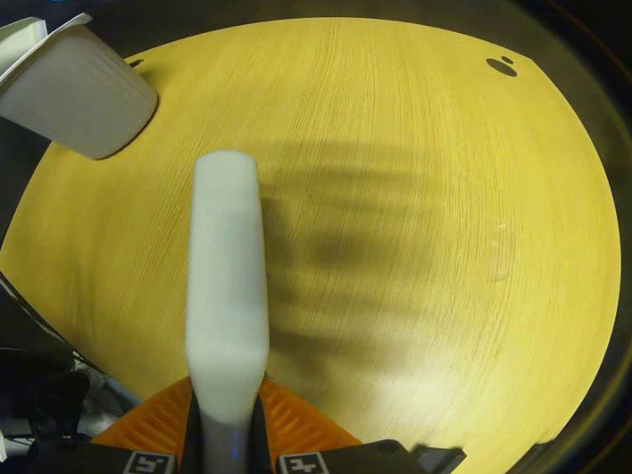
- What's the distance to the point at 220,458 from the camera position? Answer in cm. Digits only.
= 7.4
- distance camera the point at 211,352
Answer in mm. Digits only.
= 81
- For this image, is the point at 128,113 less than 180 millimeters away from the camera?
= no
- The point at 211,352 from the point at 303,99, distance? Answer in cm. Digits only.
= 31.4
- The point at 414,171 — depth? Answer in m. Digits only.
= 0.254
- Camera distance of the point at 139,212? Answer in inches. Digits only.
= 11.7
